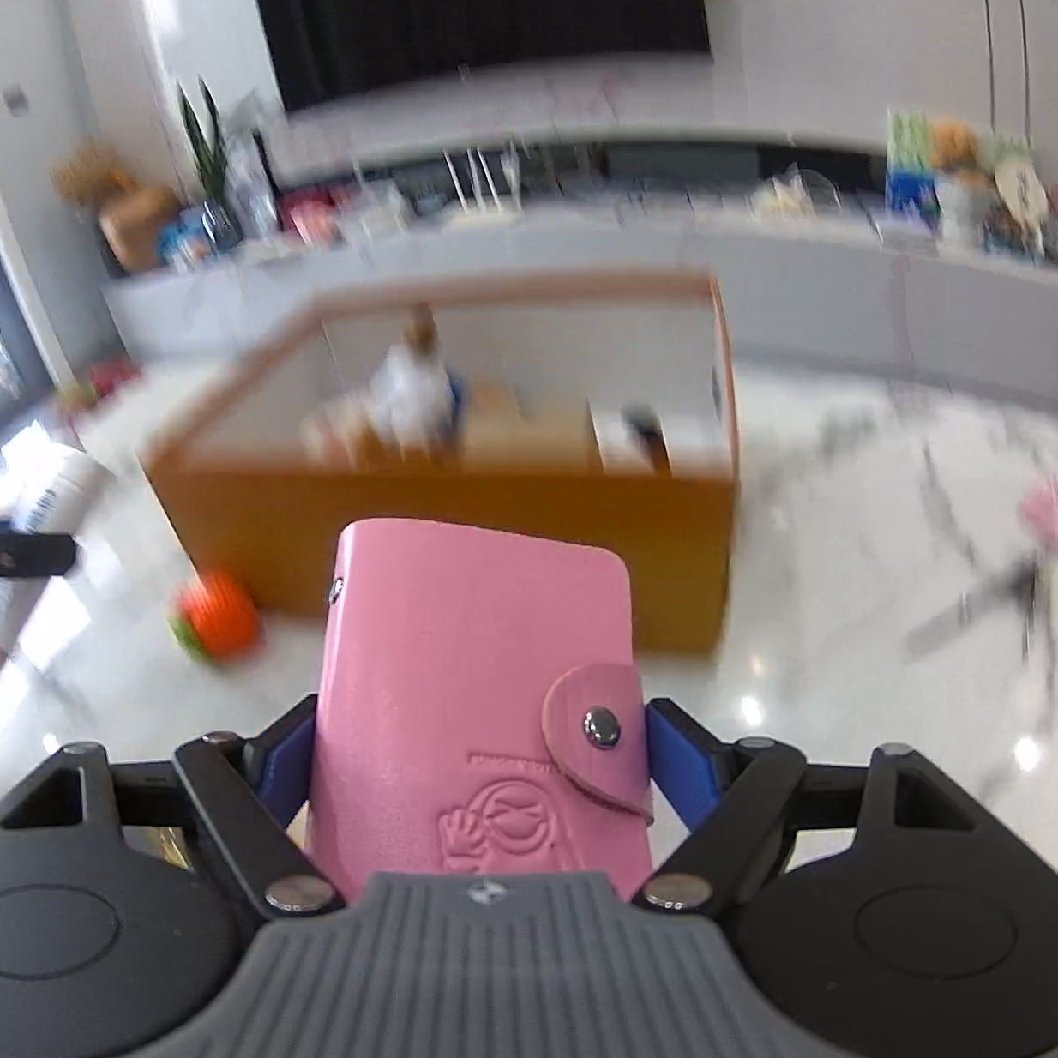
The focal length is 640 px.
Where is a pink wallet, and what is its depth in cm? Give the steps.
Position in the image: (480, 713)
Edges: (317, 709), (643, 709)
Size in pixels = 643 - 317 = 326 px
True size: about 6.4 cm
Depth = focal length * true size / size in pixels = 640 * 6.4 / 326 = 12.6 cm
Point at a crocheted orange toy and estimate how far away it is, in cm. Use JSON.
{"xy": [218, 625], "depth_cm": 33.3}
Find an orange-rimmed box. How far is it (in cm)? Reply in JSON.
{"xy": [246, 501], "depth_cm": 30.5}
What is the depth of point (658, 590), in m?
0.273
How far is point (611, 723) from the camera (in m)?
0.119
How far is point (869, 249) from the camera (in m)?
1.076
